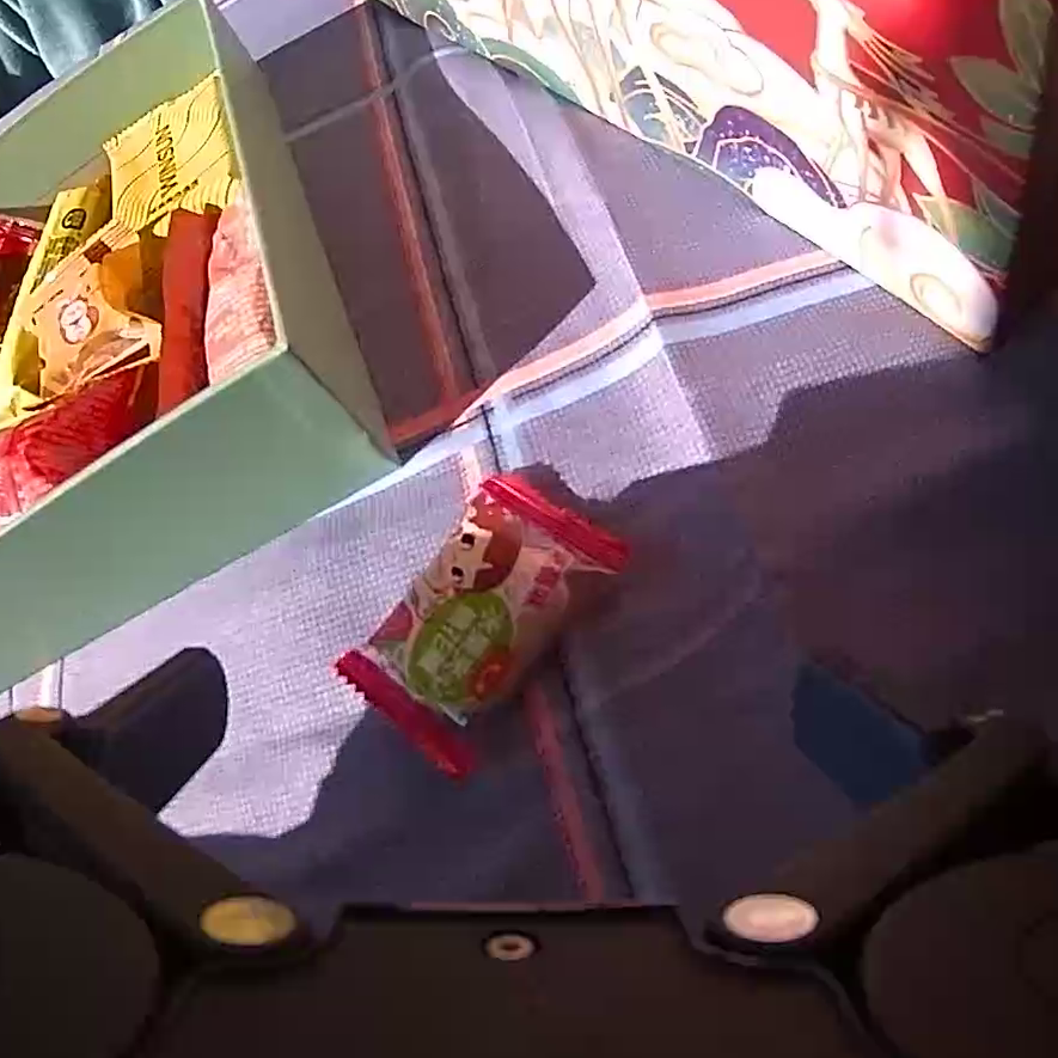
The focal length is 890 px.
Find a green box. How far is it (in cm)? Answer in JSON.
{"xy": [280, 441], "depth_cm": 21.3}
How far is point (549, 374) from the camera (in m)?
0.235
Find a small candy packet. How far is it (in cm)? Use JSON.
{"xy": [526, 561], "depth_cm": 19.6}
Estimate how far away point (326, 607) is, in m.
0.224
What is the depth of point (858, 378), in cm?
20.4
